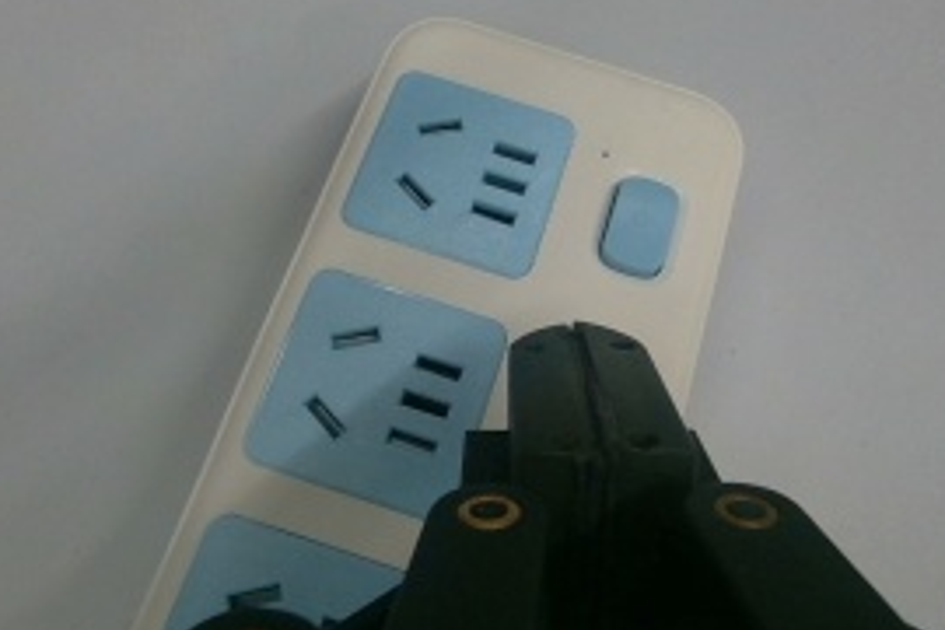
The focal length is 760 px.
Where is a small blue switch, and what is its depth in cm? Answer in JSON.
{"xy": [645, 204], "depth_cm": 13.6}
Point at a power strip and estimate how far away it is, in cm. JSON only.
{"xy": [523, 208], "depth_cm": 13.5}
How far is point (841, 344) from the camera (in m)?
0.163
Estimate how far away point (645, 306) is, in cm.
13.2
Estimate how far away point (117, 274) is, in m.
0.157
